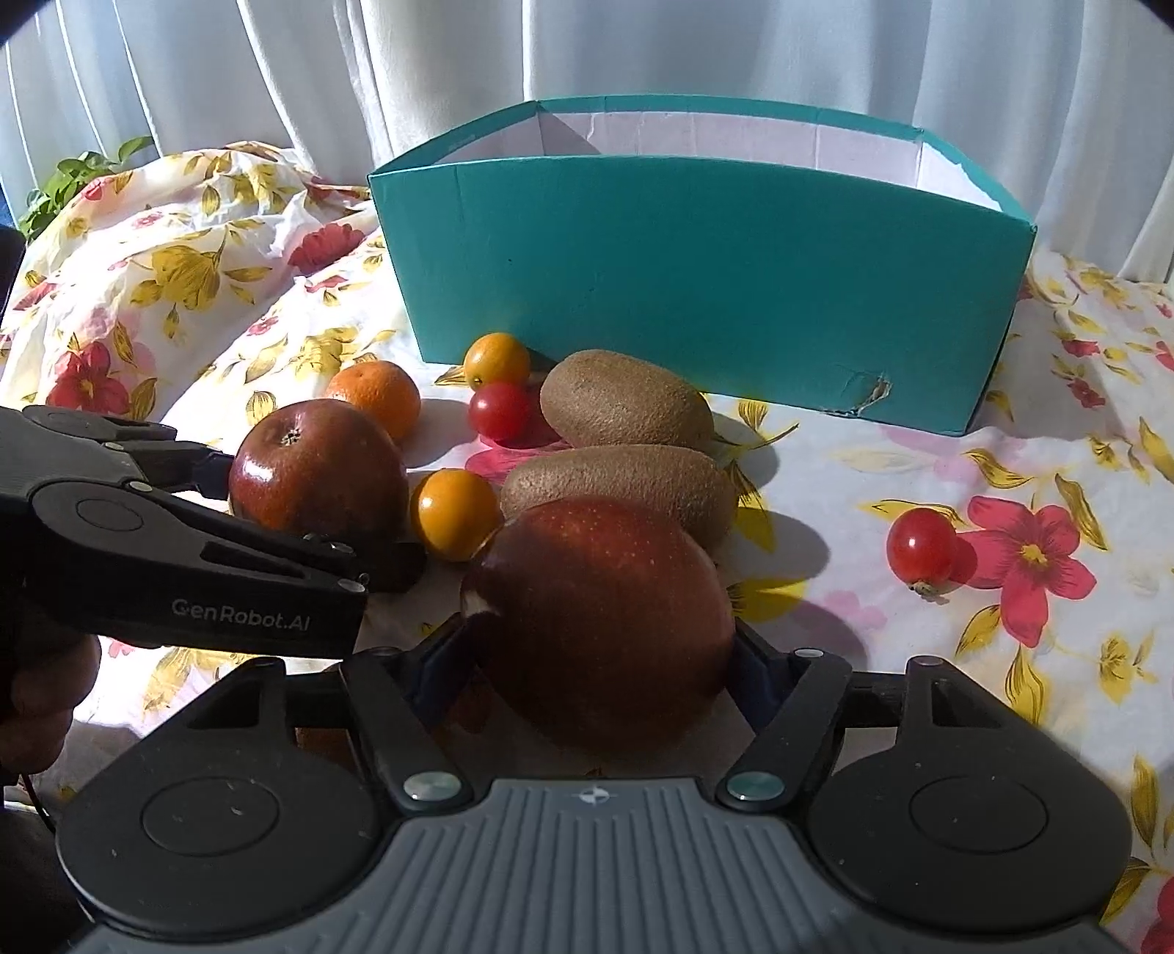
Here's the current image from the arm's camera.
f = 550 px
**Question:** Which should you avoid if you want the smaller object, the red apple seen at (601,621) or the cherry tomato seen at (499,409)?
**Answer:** the red apple

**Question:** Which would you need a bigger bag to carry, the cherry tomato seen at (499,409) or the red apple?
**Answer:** the red apple

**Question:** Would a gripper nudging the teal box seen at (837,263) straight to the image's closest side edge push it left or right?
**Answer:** right

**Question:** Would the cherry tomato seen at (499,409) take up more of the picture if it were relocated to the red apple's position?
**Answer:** yes

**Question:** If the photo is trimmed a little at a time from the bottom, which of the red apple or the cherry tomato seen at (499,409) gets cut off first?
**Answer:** the red apple

